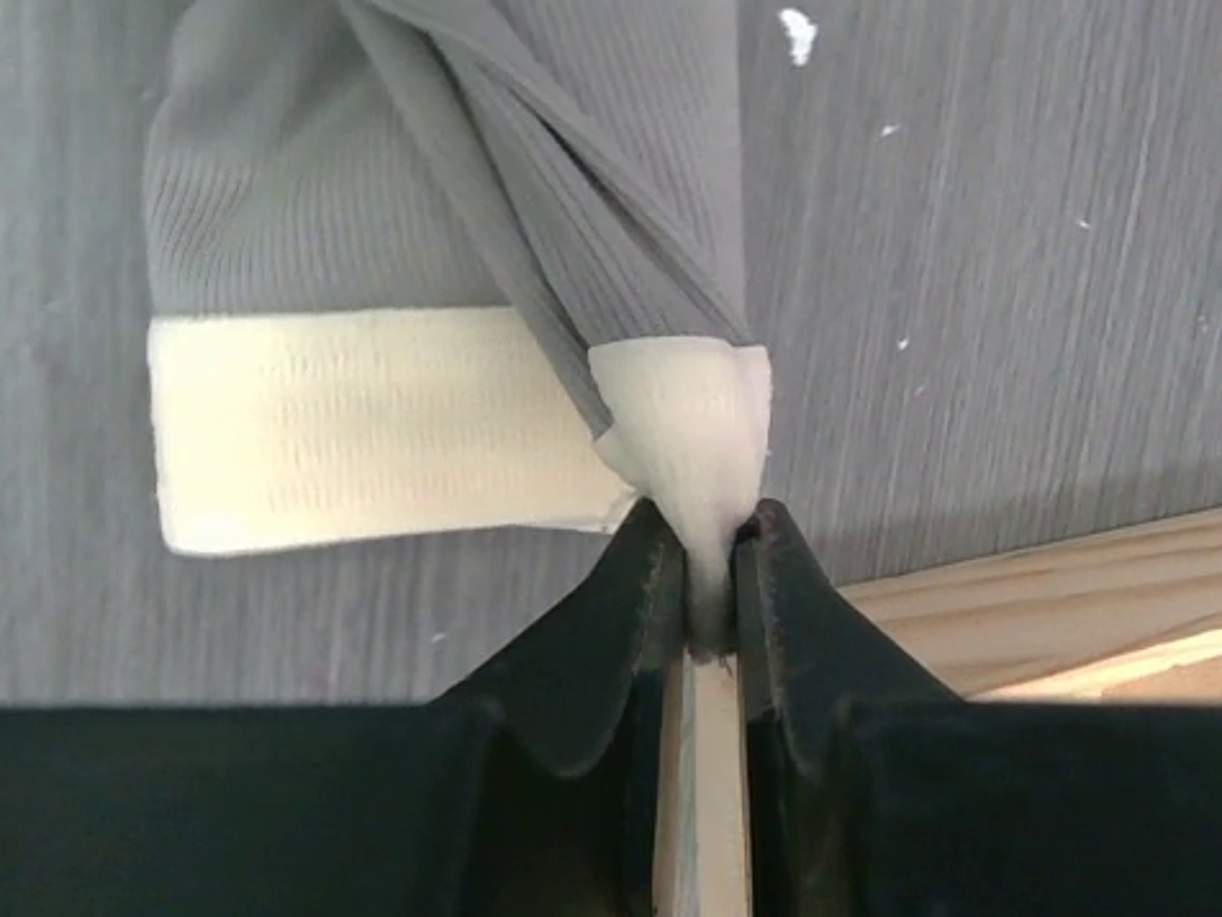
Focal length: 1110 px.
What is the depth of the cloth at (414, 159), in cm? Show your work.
Actual span ≈ 9.1 cm
Endpoints: (147, 184), (737, 131)
Apparent span = √((737 − 147)² + (184 − 131)²) = 592 px
Distance = focal length × actual span ÷ apparent span = 1110 × 9.1 ÷ 592 = 17.1 cm
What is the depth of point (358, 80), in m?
0.169
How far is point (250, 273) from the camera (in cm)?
17.4
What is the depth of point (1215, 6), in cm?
24.7
